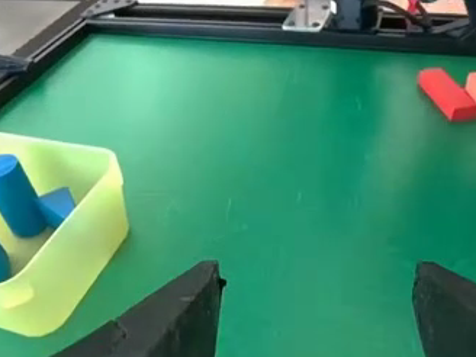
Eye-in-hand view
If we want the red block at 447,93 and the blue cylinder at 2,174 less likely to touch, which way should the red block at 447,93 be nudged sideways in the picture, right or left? right
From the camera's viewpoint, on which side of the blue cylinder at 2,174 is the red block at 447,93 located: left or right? right
